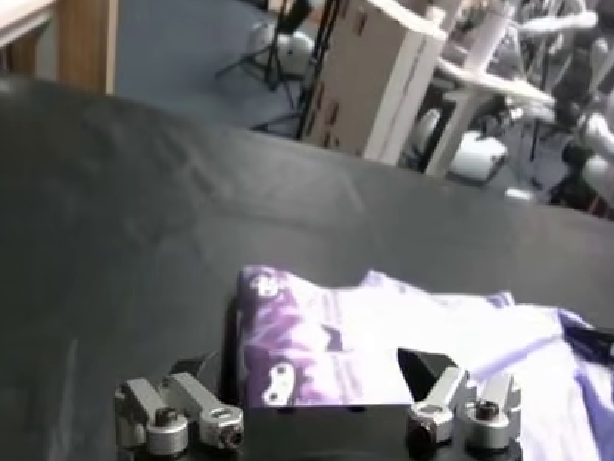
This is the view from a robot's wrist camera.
Question: The surface at (362,153) from the surface at (56,457), distance?
Answer: ~128.1 centimetres

Question: Looking at this photo, what's the depth of the surface at (449,379)?
Answer: ~19.6 centimetres

Question: How distant is the surface at (162,333) from the surface at (357,192)?
Answer: ~31.9 centimetres

